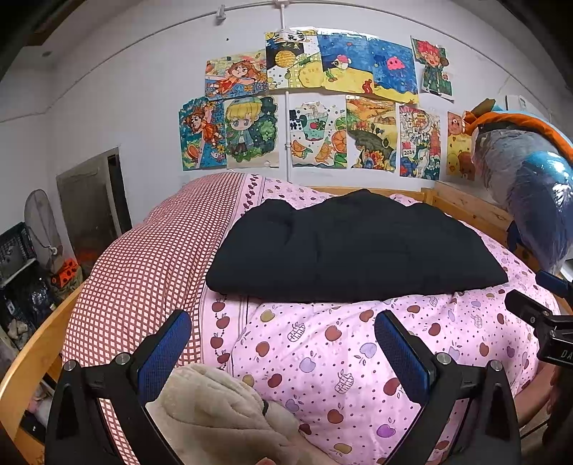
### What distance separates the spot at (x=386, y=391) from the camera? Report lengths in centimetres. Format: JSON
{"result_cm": 17.6}

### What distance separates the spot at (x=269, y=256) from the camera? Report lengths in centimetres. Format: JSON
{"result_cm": 27.6}

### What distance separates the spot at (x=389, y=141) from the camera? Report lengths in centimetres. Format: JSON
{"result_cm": 88.4}

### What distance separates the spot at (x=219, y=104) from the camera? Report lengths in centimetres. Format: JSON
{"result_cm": 85.8}

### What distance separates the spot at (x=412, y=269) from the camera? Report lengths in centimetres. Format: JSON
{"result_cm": 26.1}

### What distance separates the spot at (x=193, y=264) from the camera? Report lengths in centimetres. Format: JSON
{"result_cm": 36.3}

